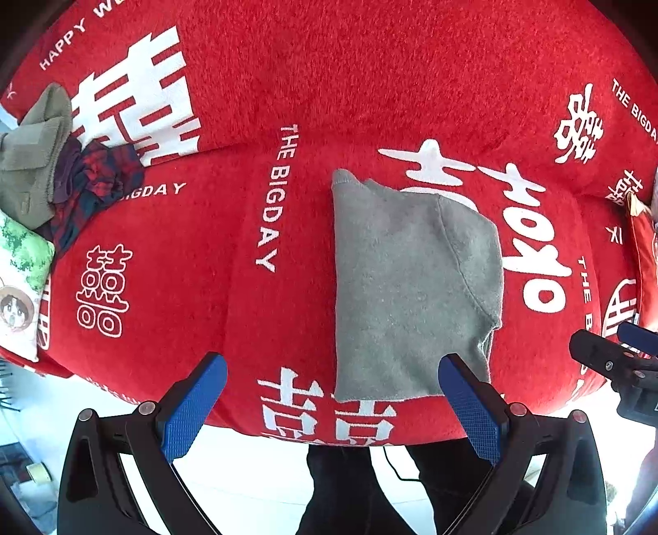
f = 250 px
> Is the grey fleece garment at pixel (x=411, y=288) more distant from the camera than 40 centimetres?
nope
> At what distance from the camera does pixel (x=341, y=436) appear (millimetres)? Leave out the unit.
318
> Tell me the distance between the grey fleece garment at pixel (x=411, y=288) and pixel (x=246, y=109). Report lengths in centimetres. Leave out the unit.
38.2
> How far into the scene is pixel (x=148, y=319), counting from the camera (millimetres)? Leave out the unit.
328
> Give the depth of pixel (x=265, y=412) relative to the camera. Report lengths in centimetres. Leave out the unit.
31.9
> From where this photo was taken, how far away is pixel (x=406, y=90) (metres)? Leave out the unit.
0.284
